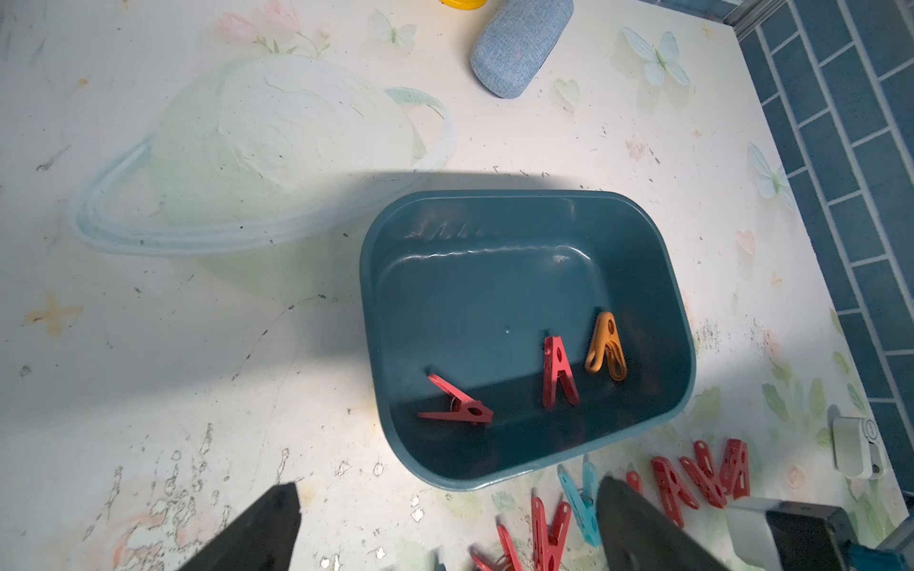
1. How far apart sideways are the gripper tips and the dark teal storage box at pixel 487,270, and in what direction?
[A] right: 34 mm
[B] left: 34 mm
A
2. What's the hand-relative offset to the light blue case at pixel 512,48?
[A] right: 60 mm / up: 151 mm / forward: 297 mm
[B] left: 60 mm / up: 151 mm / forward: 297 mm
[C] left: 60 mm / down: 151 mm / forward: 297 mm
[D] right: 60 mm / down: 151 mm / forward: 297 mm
A
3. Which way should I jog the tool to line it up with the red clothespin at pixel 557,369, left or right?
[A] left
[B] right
B
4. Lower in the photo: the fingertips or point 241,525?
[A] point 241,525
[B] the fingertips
A
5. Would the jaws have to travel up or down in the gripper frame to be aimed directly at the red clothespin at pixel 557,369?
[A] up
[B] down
B
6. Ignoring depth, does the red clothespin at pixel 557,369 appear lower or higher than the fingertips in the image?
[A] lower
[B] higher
B
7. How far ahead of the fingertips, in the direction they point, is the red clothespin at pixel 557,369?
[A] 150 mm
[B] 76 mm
A
